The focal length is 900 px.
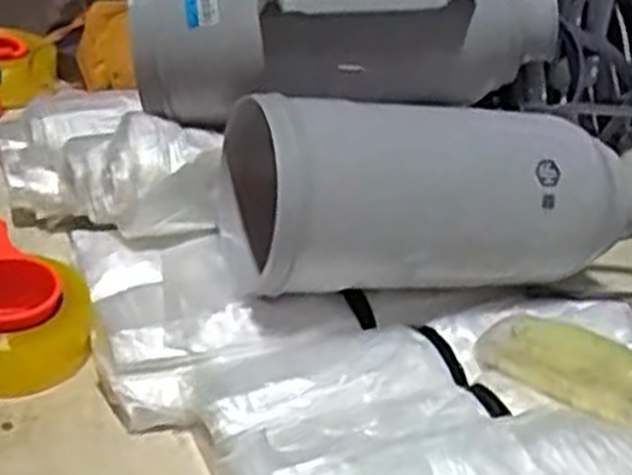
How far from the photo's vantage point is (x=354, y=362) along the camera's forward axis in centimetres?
66.7

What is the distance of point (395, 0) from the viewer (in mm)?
727

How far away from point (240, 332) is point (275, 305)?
0.116 ft

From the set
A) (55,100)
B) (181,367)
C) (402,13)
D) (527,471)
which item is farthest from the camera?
(55,100)

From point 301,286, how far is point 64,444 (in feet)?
0.67

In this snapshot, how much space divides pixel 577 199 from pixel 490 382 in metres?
0.16

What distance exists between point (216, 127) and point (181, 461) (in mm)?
306

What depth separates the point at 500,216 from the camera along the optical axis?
69.2 cm

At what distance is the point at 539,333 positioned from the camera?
2.281 feet

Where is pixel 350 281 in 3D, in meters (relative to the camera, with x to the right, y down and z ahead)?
(0.027, 0.034, 0.697)

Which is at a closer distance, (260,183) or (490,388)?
(490,388)

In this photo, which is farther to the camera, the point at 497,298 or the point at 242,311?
the point at 497,298

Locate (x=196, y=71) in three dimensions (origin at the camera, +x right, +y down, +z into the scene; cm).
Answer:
(-10.1, -14.1, 76.2)

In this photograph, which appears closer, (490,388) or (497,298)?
(490,388)

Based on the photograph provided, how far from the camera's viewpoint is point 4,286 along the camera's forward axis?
67.9cm

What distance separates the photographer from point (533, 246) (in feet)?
2.39

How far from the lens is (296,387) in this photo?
2.077 feet

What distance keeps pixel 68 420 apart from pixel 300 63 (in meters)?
0.35

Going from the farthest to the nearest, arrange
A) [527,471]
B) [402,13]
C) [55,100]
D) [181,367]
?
[55,100] → [402,13] → [181,367] → [527,471]

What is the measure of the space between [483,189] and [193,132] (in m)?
0.26

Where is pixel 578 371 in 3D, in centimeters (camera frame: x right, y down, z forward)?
(19.3, 9.9, 66.1)

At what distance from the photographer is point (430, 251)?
0.69 metres

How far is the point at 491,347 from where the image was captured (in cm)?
70.2
